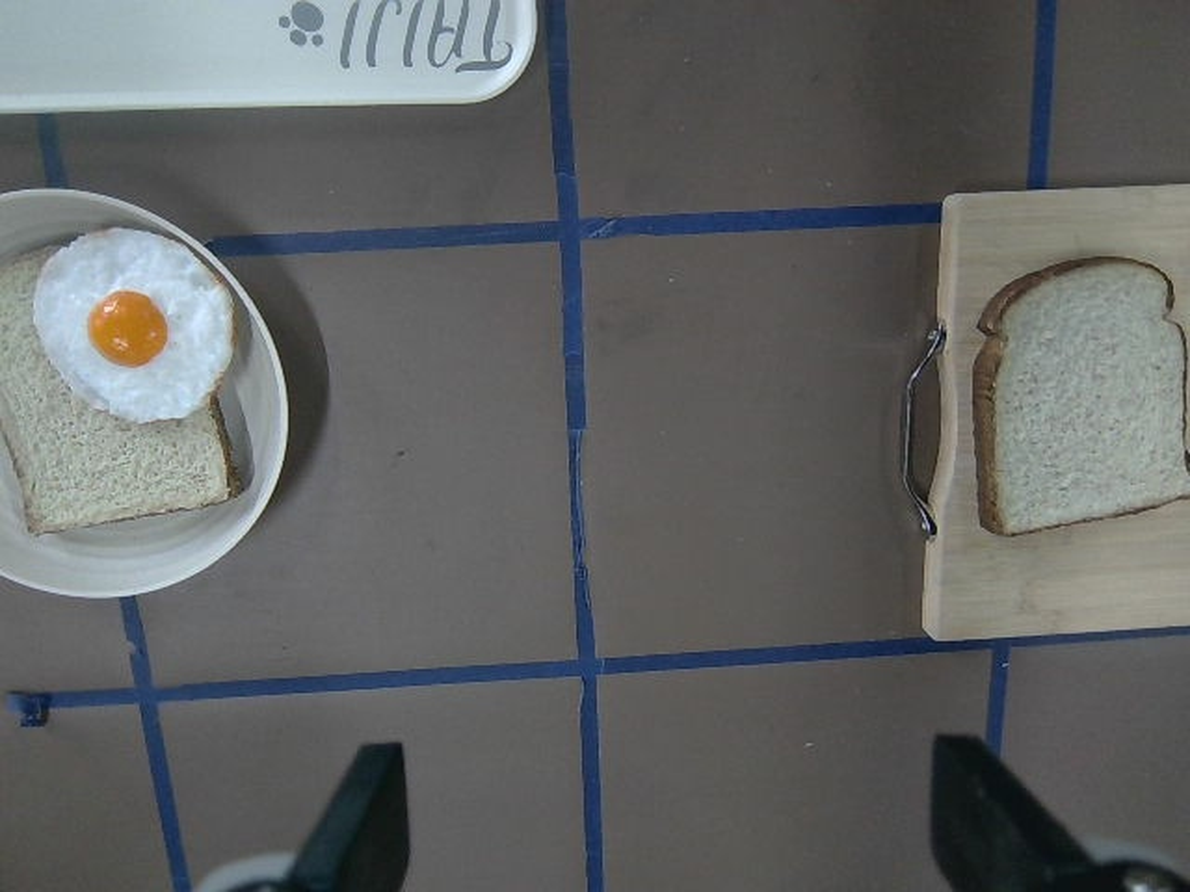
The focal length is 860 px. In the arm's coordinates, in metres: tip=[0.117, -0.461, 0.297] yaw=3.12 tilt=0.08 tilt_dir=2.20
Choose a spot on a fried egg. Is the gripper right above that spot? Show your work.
Fried egg: pixel (131, 311)
Spot straight below the gripper: (595, 458)
Offset right in the picture: about -0.214 m
Offset up in the picture: about 0.082 m
Picture right, in the arm's axes = (cos(yaw), sin(yaw)) = (cos(3.12), sin(3.12)) = (-1.000, 0.022)
Picture up, in the arm's axes = (-sin(yaw), cos(yaw)) = (-0.022, -1.000)
Move = offset right * picture right + offset up * picture up = -0.214 * (-1.000, 0.022) + 0.082 * (-0.022, -1.000) = (0.212, -0.087) m
Goal = tip + move = (0.117, -0.461) + (0.212, -0.087) = (0.329, -0.548) m
Length of the move = sqrt(0.212^2 + (-0.087)^2) = 0.229 m
Lined up (within 0.02 m)? 0.229 >= 0.02, so no
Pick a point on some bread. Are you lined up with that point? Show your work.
Bread: pixel (1081, 363)
Spot straight below the gripper: (595, 458)
Offset right in the picture: about 0.245 m
Offset up in the picture: about 0.045 m
Picture right, in the arm's axes = (cos(yaw), sin(yaw)) = (cos(3.12), sin(3.12)) = (-1.000, 0.022)
Picture up, in the arm's axes = (-sin(yaw), cos(yaw)) = (-0.022, -1.000)
Move = offset right * picture right + offset up * picture up = 0.245 * (-1.000, 0.022) + 0.045 * (-0.022, -1.000) = (-0.246, -0.040) m
Goal = tip + move = (0.117, -0.461) + (-0.246, -0.040) = (-0.129, -0.501) m
Length of the move = sqrt((-0.246)^2 + (-0.040)^2) = 0.249 m
Lined up (within 0.02 m)? 0.249 >= 0.02, so no
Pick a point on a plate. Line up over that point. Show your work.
Plate: pixel (138, 556)
Spot straight below the gripper: (595, 458)
Offset right in the picture: about -0.236 m
Offset up in the picture: about -0.042 m
Picture right, in the arm's axes = (cos(yaw), sin(yaw)) = (cos(3.12), sin(3.12)) = (-1.000, 0.022)
Picture up, in the arm's axes = (-sin(yaw), cos(yaw)) = (-0.022, -1.000)
Move = offset right * picture right + offset up * picture up = -0.236 * (-1.000, 0.022) + (-0.042) * (-0.022, -1.000) = (0.237, 0.037) m
Goal = tip + move = (0.117, -0.461) + (0.237, 0.037) = (0.354, -0.424) m
Length of the move = sqrt(0.237^2 + 0.037^2) = 0.240 m
Already lined up (within 0.02 m)? 0.240 >= 0.02, so no
